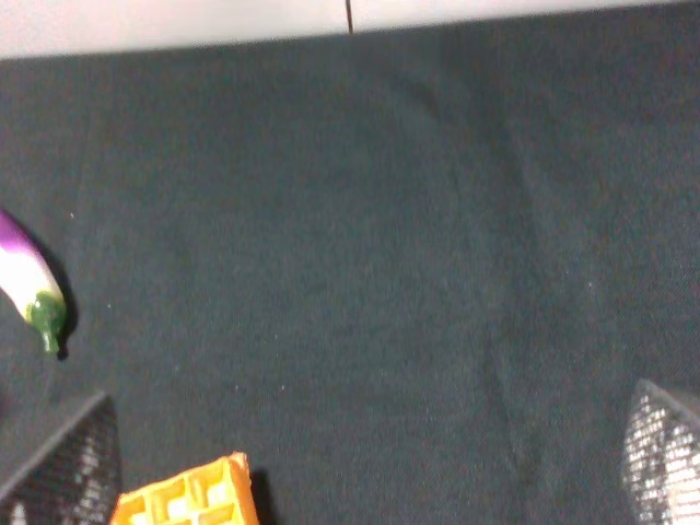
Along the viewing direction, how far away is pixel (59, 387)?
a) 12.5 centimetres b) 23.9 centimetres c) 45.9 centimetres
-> c
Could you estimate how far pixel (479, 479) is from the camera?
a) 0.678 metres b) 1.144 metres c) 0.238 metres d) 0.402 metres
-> d
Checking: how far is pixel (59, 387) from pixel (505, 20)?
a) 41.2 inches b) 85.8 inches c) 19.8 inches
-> c
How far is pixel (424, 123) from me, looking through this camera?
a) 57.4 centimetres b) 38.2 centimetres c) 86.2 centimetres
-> a
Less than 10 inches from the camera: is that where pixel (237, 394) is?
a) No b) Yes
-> a
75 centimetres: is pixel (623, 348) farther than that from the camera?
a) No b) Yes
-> a
